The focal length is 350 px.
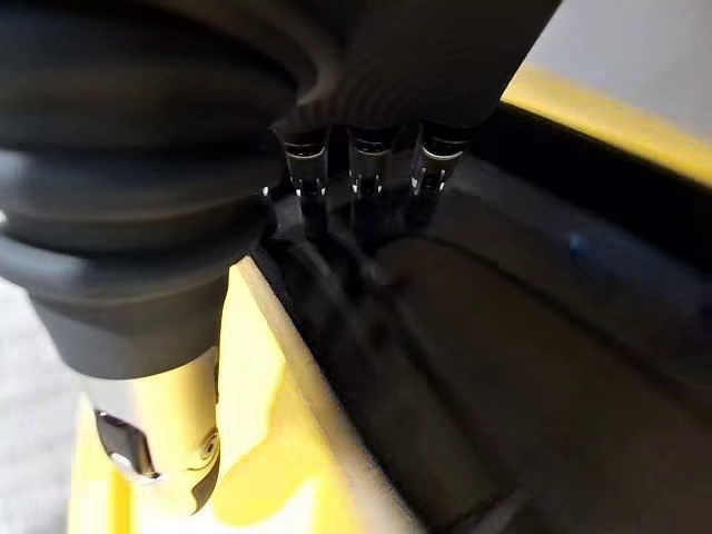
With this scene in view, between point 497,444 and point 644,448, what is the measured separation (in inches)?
2.55

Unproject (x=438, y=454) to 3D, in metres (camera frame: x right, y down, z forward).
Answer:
(0.044, 0.076, 0.156)

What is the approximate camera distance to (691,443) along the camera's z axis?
0.154 meters

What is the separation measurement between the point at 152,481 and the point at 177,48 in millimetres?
89

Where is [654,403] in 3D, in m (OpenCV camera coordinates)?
(0.152, 0.057, 0.168)

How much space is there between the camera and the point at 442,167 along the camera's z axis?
0.420 feet

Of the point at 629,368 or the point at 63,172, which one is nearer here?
the point at 63,172

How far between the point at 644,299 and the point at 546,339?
64 mm

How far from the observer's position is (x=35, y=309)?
0.061 metres

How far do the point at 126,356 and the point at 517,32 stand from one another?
94 millimetres

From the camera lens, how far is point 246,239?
0.066m

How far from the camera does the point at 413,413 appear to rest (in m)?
0.164

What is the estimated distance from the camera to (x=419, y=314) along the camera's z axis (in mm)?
194

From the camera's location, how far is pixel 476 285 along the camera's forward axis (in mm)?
206

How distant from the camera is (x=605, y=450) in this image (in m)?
0.158

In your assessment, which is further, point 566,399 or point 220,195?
point 566,399

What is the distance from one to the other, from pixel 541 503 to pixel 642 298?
13.0cm

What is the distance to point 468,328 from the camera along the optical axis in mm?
192

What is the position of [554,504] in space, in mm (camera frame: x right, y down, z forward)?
(92, 94, 150)

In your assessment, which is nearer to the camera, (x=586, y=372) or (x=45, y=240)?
(x=45, y=240)
